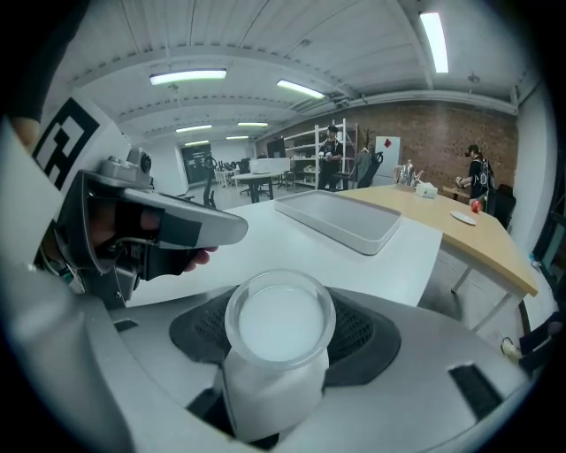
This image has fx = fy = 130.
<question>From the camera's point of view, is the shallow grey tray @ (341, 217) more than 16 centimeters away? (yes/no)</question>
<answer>Yes</answer>
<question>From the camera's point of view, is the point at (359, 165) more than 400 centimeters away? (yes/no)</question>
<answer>No</answer>
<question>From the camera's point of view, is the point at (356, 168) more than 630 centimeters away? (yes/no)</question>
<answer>No</answer>
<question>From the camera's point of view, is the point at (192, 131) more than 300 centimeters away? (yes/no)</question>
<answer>Yes</answer>
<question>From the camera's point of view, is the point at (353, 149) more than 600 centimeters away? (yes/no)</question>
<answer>No</answer>
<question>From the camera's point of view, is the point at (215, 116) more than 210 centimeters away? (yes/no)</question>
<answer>Yes</answer>
